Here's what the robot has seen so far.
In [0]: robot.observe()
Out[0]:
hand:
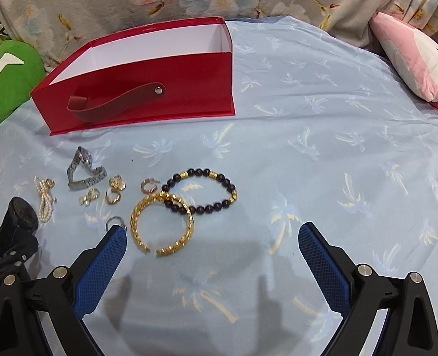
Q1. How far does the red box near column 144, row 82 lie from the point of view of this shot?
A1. About 24 centimeters.

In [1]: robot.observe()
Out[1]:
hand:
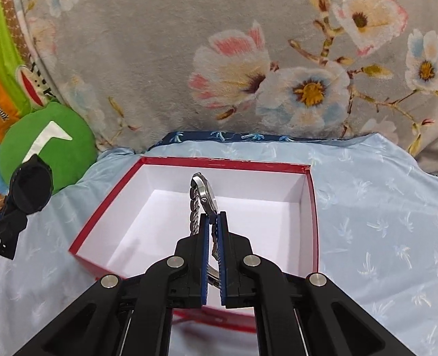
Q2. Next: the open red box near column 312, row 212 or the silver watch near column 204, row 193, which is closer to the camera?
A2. The nearer one is the silver watch.

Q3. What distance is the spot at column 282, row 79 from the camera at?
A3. 38 centimeters.

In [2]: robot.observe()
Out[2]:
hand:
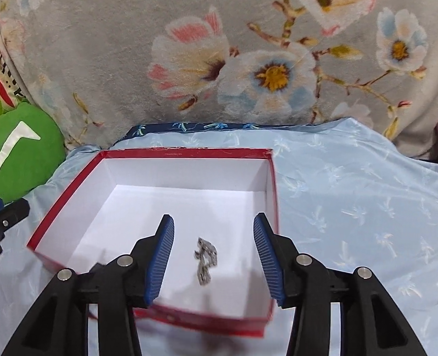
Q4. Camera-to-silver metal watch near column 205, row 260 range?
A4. Depth: 28 centimeters.

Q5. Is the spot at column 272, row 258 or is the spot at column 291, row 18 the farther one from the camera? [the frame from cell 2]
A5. The spot at column 291, row 18 is further away.

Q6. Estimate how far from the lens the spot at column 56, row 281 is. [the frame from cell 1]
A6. Looks like 28 centimeters.

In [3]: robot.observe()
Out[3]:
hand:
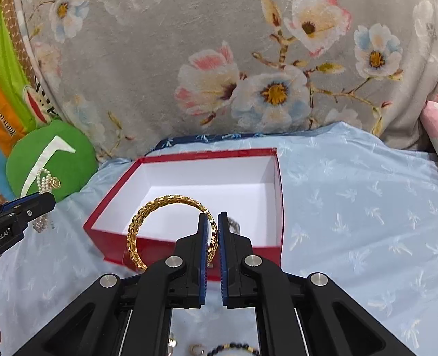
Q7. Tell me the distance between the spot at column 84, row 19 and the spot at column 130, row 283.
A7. About 63 centimeters apart.

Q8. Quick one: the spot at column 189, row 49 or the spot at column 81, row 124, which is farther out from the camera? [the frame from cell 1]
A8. The spot at column 81, row 124 lies farther out.

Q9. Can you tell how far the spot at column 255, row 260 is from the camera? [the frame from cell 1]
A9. Maybe 8 centimeters.

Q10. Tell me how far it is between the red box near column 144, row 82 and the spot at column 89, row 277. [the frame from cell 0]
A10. Roughly 24 centimeters.

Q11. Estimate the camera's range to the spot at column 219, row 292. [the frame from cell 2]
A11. Close to 25 centimeters.

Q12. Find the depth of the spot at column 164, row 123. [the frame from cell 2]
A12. Somewhere near 48 centimeters.

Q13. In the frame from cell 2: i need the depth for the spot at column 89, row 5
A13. I'd estimate 25 centimeters.

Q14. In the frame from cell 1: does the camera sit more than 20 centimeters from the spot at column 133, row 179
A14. yes

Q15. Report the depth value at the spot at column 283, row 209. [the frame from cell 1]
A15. It's roughly 38 centimeters from the lens.

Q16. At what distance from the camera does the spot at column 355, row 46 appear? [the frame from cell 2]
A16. Depth: 29 centimeters.

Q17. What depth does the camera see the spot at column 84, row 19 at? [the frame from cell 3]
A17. I'd say 36 centimeters.

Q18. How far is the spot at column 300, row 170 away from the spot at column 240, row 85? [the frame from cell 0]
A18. It's about 20 centimeters.

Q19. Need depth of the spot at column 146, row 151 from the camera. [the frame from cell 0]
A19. Approximately 25 centimeters.

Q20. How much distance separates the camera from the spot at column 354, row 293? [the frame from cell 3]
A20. Its depth is about 23 centimeters.

